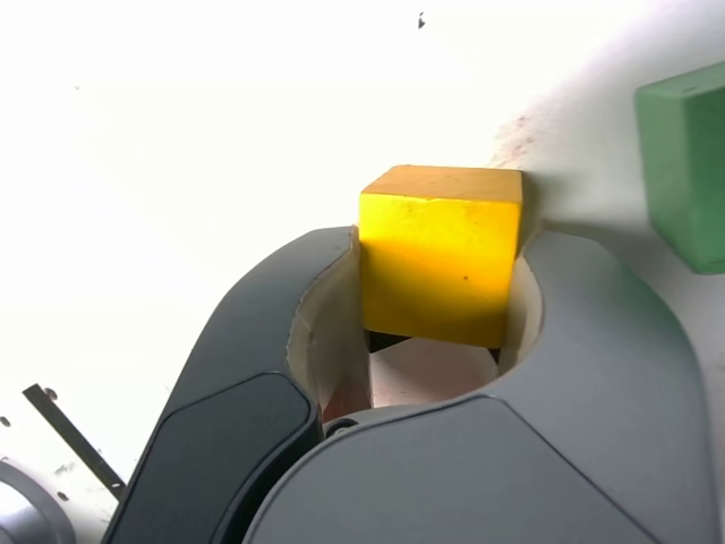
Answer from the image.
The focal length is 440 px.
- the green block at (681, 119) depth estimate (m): 0.09
